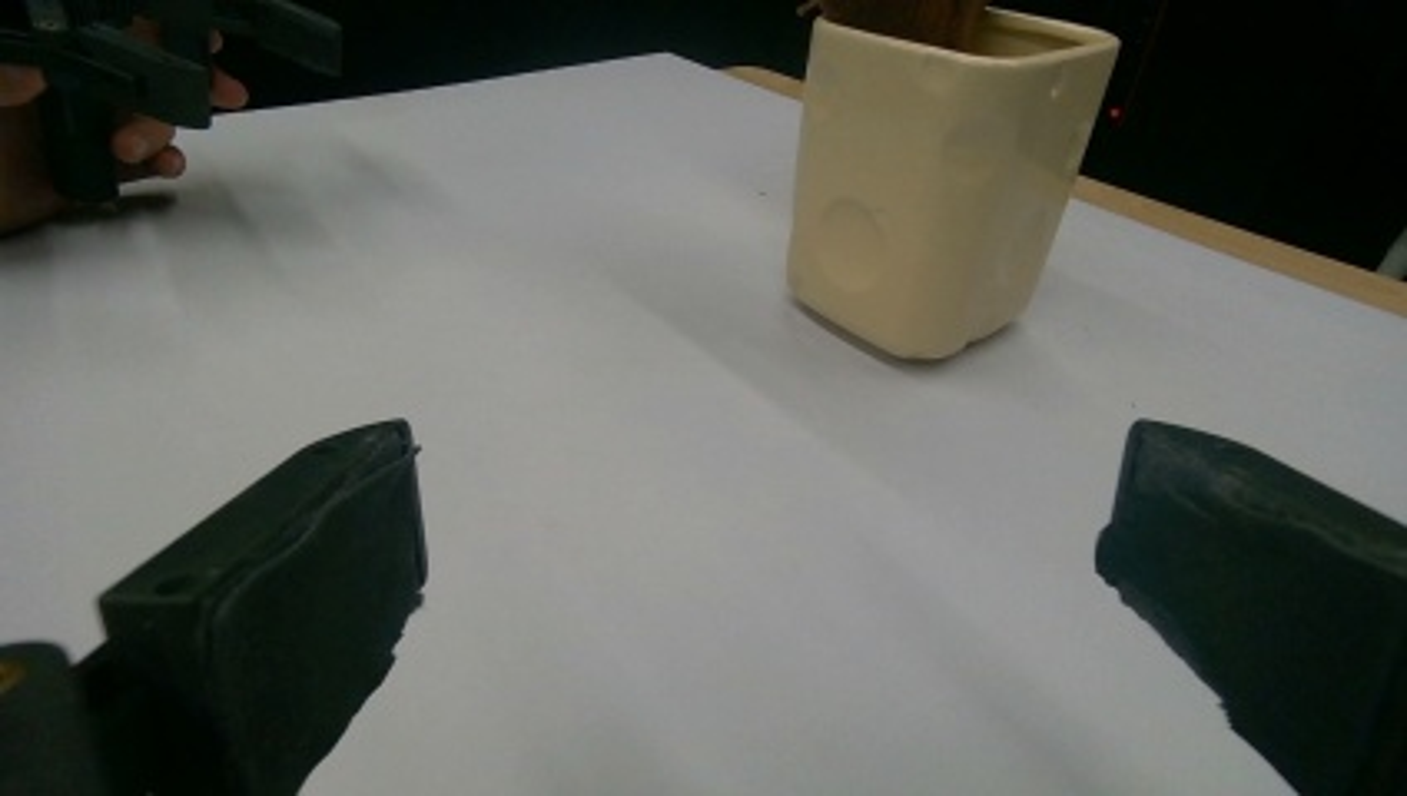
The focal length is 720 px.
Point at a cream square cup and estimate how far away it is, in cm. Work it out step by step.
Pixel: (944, 131)
Edges: (908, 355), (963, 54)
Size in the image = √((963 - 908)² + (355 - 54)²) = 306 px
True size ≈ 10.1 cm
Depth = focal length · true size / size in the image = 720 · 10.1 / 306 = 23.8 cm
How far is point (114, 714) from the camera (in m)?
0.053
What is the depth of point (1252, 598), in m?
0.069
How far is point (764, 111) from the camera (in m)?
0.526
